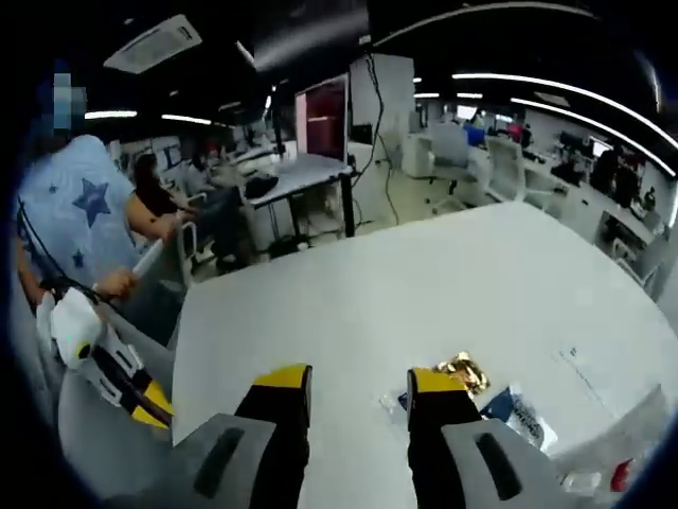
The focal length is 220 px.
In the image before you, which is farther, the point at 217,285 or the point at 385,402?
the point at 217,285

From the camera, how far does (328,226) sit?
2.01 metres

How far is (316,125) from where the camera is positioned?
54.1 cm

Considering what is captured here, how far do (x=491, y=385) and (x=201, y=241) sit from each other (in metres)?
1.66

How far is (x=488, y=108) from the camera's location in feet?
11.21

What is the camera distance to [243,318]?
0.33 metres

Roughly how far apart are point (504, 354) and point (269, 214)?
174.8 centimetres

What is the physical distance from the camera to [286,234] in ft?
5.91

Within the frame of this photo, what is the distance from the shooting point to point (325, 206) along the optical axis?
204.3 cm

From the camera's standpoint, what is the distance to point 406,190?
2791 mm

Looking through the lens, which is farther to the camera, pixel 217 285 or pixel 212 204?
pixel 212 204

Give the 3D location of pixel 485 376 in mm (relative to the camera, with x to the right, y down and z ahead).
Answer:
(169, 142, 225)

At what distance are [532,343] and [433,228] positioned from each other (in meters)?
0.36

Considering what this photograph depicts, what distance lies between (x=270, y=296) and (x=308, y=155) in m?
0.45

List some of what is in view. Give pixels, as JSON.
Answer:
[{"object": "red-capped bottle", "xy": [619, 474]}]

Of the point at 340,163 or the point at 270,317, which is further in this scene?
the point at 340,163

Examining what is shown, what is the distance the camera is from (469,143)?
206.0cm

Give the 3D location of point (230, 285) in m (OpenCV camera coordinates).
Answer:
(-0.246, 0.040, 0.400)
